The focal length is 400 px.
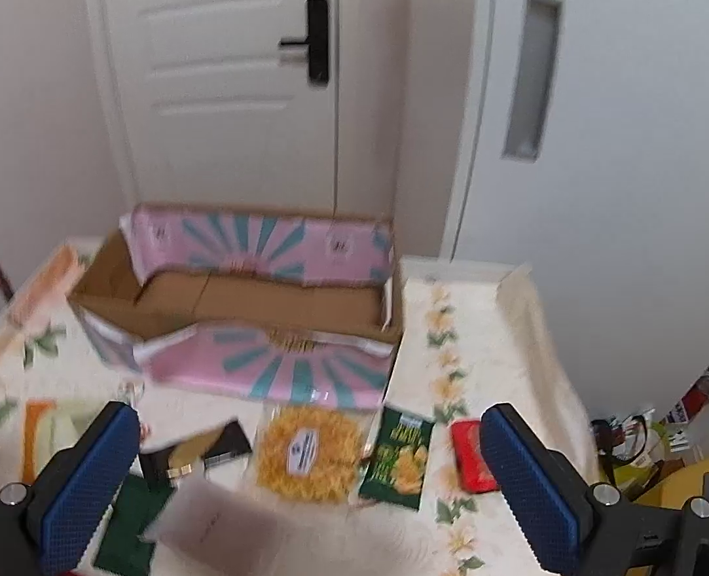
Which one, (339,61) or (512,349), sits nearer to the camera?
(512,349)

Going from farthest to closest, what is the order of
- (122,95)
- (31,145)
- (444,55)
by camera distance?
(122,95)
(31,145)
(444,55)

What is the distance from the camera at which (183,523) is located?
10.17 inches

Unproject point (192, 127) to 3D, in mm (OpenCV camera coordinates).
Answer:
(-526, -539, 1180)

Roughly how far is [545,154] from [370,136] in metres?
0.857

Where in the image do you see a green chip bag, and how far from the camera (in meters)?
[396,459], 0.317 meters

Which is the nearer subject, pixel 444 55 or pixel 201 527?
pixel 201 527

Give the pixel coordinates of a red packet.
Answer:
[471,452]

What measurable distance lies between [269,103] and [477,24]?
3.080 ft

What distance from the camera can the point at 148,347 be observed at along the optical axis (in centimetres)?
30.5

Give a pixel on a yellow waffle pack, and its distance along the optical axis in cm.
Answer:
[308,452], 30.3 cm

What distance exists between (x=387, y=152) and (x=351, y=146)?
116mm

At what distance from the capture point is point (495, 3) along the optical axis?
1.039ft

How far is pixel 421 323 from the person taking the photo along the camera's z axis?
1.521ft

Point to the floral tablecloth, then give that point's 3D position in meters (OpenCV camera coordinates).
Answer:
(491, 554), at (0.118, 0.213, 0.261)

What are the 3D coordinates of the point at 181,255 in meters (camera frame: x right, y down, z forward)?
(-0.217, -0.042, 0.472)

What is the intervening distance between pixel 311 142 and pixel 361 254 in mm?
882

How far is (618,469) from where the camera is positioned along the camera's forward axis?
0.746 metres

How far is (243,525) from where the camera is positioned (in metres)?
0.267

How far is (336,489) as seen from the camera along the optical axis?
11.27 inches

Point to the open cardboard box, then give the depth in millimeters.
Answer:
(242,297), 465 millimeters

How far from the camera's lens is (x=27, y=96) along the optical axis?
0.730 meters
